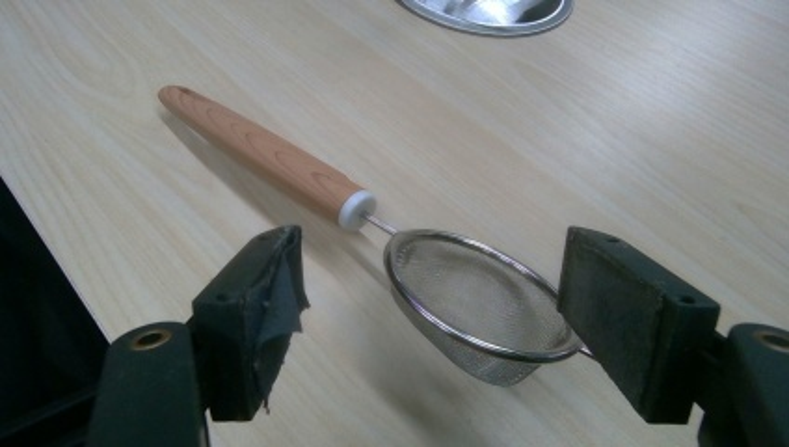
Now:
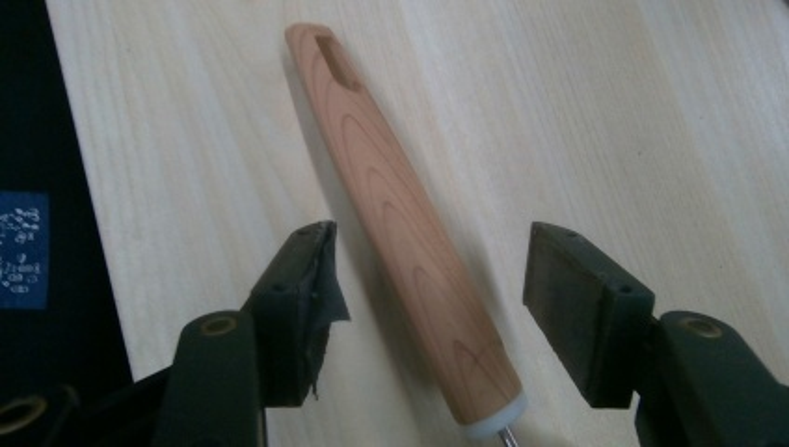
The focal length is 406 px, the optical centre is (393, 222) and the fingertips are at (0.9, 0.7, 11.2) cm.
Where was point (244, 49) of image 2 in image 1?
[132, 118]
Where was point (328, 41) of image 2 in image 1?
[189, 92]
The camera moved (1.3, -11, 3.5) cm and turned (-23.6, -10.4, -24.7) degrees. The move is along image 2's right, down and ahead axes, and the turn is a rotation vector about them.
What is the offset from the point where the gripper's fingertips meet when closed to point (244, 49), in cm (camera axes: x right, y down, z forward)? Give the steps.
In image 1: (132, 118)
Lens distortion: small
Without the rotation = (132, 118) rotated by (23.6, 10.4, 24.7) degrees = (285, -182)
Disparity in y = -182 - 49 = -231 px
Pixels from centre = -182 - 222 = -404 px
Depth = (focal length * move down - pixels from centre * move ahead) / disparity = (406 * (-11) - (-404) * 3.5) / (-231) = (-4466 - (-1414)) / (-231) = -3052 / (-231) = 13.2 cm
Right of the camera = (x - centre x) * depth / focal length = (244 - 393) * 13.2 / 406 = -4.8 cm
Down from the camera = (y - centre y) * depth / focal length = (49 - 222) * 13.2 / 406 = -5.6 cm
Offset = (right, down, depth) - fingertips = (-4.8, -5.6, 13.2) - (0.9, 0.7, 11.2) = (-5.7, -6.3, 2.0) cm
If I closed now, would that point be between the fingertips? no
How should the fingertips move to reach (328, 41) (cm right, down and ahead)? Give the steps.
In image 1: (189, 92)
Lens distortion: small
Without the rotation = (189, 92) rotated by (23.6, 10.4, 24.7) degrees = (355, -197)
Disparity in y = -197 - 41 = -238 px
Pixels from centre = -197 - 222 = -419 px
Depth = (focal length * move down - pixels from centre * move ahead) / disparity = (406 * (-11) - (-419) * 3.5) / (-238) = (-4466 - (-1466.5)) / (-238) = -2999.5 / (-238) = 12.6 cm
Right of the camera = (x - centre x) * depth / focal length = (328 - 393) * 12.6 / 406 = -2.0 cm
Down from the camera = (y - centre y) * depth / focal length = (41 - 222) * 12.6 / 406 = -5.6 cm
Offset = (right, down, depth) - fingertips = (-2.0, -5.6, 12.6) - (0.9, 0.7, 11.2) = (-2.9, -6.3, 1.4) cm
If I closed now, would that point be between the fingertips? no
